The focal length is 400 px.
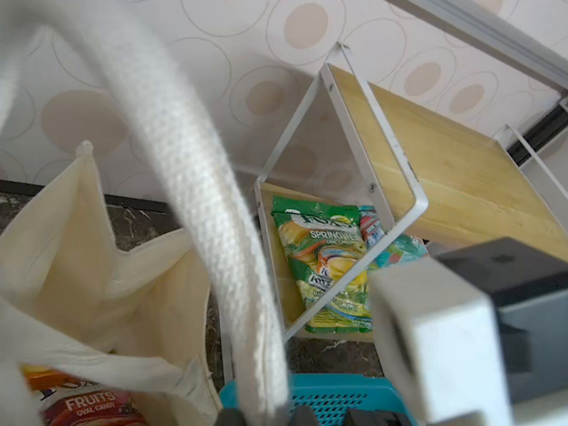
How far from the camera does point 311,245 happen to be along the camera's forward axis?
17.75 inches

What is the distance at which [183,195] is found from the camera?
75 millimetres

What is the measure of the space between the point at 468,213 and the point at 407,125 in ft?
0.354

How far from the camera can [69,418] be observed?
31.8 centimetres

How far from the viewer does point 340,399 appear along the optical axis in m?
0.484

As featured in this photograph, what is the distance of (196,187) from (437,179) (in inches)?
13.45

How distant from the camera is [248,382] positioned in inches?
3.30

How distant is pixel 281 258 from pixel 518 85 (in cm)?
53.4

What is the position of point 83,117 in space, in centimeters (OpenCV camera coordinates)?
(-26.9, -11.9, 51.1)

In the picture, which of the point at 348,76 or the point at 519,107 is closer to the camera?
the point at 348,76

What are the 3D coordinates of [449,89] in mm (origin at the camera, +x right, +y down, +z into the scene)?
(270, -190, 658)

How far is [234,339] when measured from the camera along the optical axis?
0.086 metres

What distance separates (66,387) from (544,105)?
2.814 feet

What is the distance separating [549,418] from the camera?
0.100 metres

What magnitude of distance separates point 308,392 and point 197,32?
0.416 meters

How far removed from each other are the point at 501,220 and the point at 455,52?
315 millimetres

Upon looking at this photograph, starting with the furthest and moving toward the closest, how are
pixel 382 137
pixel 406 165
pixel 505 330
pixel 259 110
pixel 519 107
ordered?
pixel 519 107 > pixel 259 110 > pixel 382 137 > pixel 406 165 > pixel 505 330

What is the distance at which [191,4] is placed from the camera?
442 millimetres

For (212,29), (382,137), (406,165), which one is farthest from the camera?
(212,29)

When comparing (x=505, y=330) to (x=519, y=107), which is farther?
(x=519, y=107)

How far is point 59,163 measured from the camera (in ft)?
1.799

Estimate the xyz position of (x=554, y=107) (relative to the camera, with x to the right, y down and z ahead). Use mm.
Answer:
(505, -186, 764)

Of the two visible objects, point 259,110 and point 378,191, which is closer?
point 378,191
